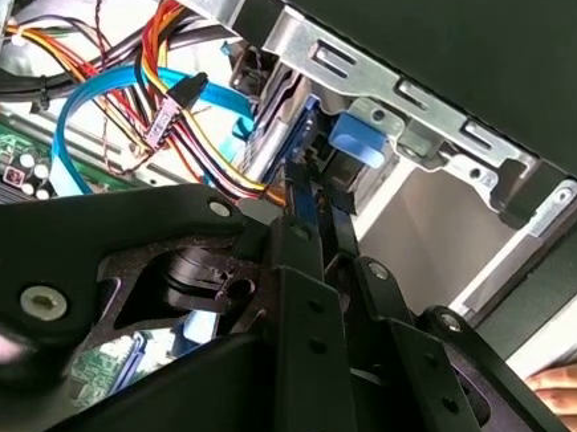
Comparing the point at (5, 153) and the carrier at (357, 141), the smaller distance from the camera belongs to the carrier at (357, 141).
From the viewpoint of this photo, the point at (66, 86) is 25 cm away.
Relative to the camera, the point at (557, 347) sits at a depth of 41 cm.
Between the point at (387, 65) and the point at (124, 23), the object deeper in the scene is the point at (124, 23).
The point at (474, 159) lies at roughly 16 cm from the camera.
From where the picture was taken, the point at (203, 431) is about 7 cm away.
